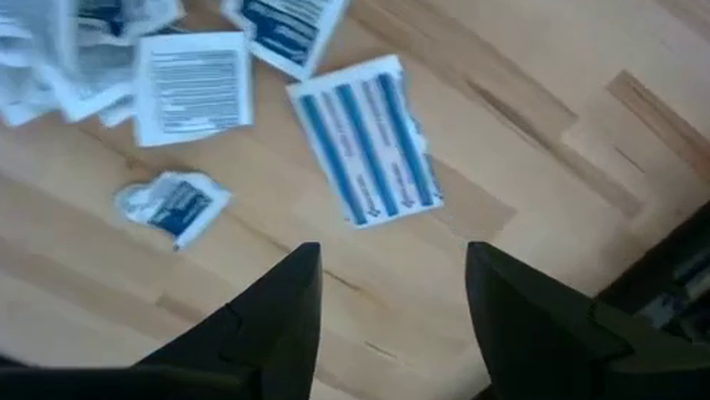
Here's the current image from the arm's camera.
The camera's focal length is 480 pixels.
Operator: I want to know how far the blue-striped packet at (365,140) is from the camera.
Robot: 9.6 inches
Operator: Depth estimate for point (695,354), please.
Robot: 2.4 inches
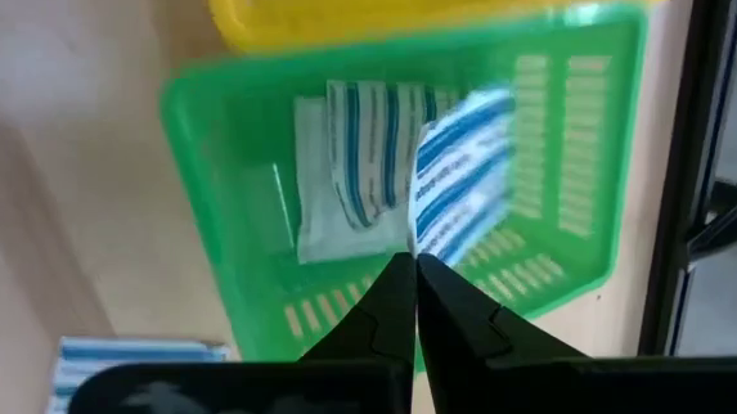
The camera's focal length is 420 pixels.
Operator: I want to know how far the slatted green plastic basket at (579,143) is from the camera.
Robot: 6.6 inches
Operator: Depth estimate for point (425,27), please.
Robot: 4.2 inches
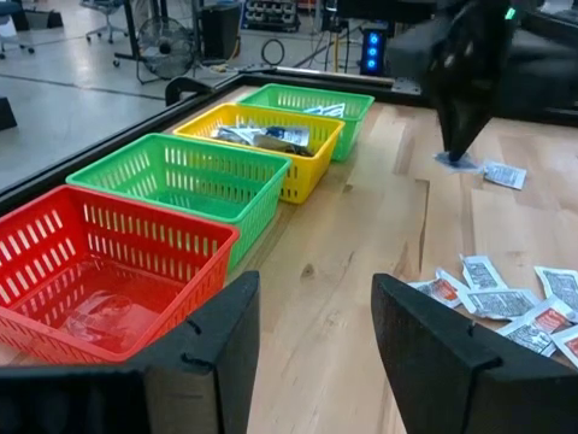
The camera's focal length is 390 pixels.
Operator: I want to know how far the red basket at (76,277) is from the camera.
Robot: 12.0 inches
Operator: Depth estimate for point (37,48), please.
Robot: 179.8 inches
